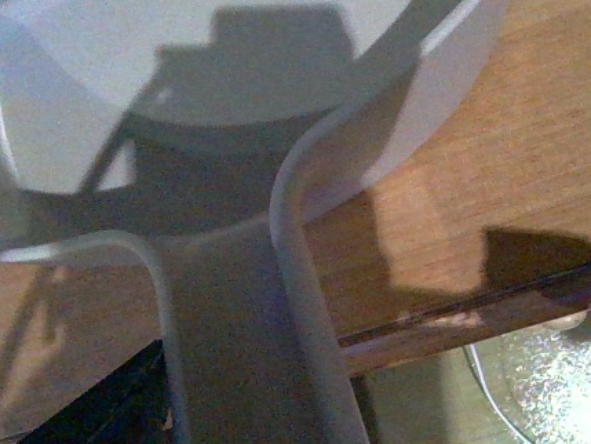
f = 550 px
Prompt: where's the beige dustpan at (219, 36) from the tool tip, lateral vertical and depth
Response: 2.1 inches left, then 1.5 inches up, then 5.3 inches forward

